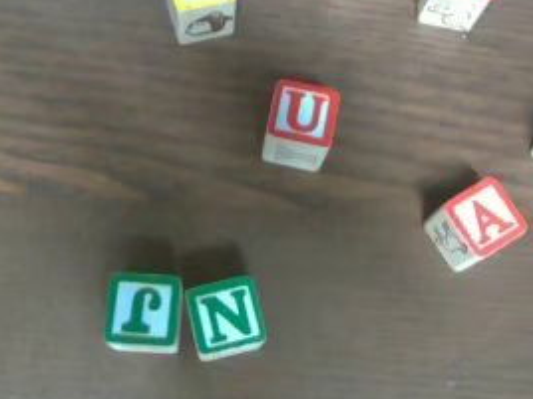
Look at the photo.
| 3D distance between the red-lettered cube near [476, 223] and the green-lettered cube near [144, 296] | 0.151m |
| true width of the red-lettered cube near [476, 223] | 0.039m |
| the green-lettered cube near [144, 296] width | 0.030m |
